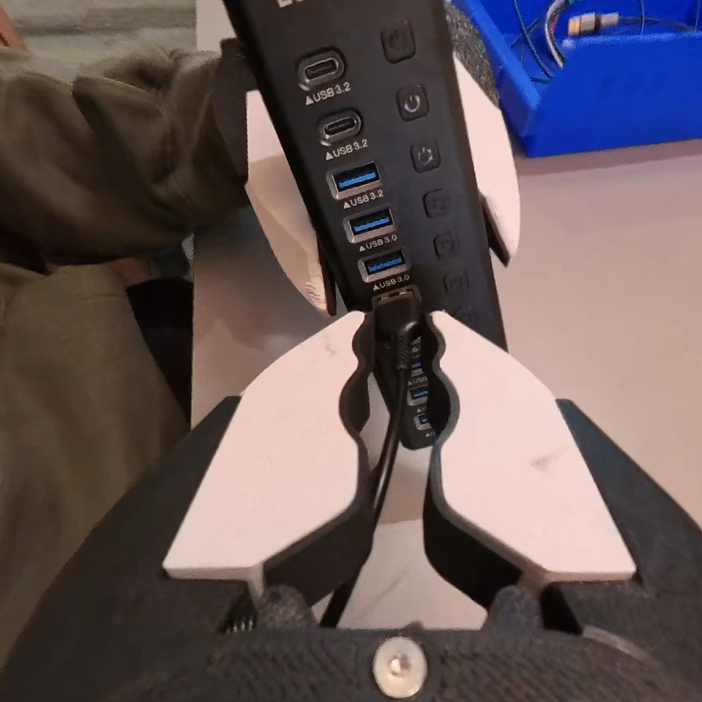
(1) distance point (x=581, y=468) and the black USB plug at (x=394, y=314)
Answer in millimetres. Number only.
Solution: 74
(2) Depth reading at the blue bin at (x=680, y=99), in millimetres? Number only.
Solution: 343
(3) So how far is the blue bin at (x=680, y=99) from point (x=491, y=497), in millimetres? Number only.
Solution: 434
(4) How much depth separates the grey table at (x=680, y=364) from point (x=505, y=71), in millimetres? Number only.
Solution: 78
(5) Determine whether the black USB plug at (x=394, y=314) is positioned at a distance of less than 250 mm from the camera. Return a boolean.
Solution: true
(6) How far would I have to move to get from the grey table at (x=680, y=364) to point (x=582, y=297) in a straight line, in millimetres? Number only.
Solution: 78
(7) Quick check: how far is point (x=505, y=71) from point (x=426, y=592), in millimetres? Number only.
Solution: 390
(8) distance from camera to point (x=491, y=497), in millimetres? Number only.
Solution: 72
